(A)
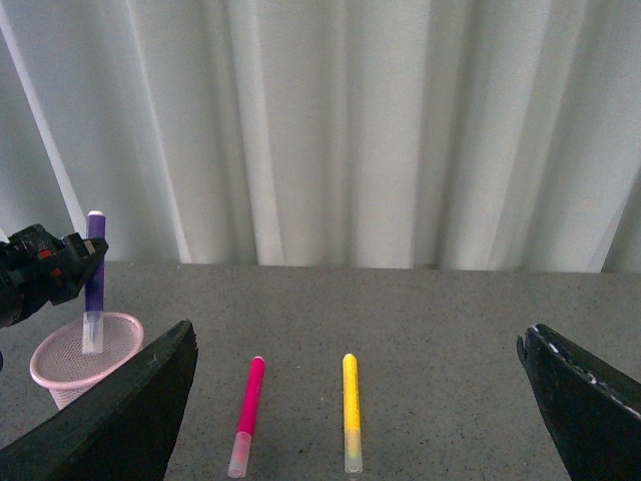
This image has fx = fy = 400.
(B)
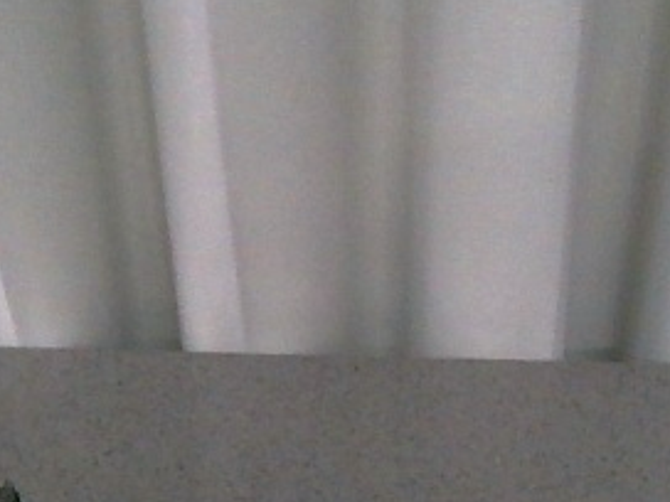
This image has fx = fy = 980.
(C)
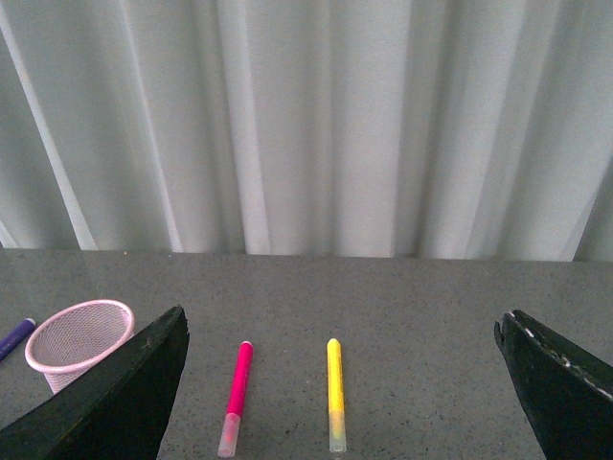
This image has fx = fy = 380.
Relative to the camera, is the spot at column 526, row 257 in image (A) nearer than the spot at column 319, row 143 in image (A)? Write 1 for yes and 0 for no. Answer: 0
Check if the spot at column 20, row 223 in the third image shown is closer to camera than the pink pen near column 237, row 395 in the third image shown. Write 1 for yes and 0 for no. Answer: 0
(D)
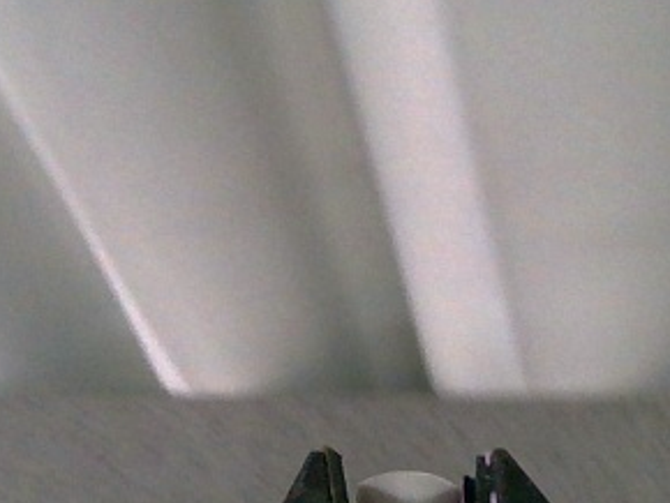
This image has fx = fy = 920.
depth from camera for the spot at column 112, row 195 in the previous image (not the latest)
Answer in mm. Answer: 641 mm.
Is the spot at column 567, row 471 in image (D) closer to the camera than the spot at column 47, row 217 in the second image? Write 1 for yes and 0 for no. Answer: 1
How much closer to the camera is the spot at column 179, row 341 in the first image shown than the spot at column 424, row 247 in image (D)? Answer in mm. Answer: 255 mm.
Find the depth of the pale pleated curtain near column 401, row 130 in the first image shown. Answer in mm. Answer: 537 mm.
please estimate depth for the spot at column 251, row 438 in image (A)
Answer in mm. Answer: 377 mm.
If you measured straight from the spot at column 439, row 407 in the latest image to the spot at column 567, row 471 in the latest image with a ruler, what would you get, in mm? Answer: 60 mm.
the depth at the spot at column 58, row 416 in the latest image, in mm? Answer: 434 mm.
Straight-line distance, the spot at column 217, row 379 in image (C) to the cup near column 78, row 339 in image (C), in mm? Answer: 148 mm.
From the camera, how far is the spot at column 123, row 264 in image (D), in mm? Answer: 364 mm.
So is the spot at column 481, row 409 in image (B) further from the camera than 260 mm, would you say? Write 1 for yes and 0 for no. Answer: 1
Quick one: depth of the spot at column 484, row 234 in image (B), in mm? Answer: 615 mm.
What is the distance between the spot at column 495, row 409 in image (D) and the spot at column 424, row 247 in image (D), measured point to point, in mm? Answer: 78 mm.
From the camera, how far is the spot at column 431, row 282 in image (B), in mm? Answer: 644 mm.
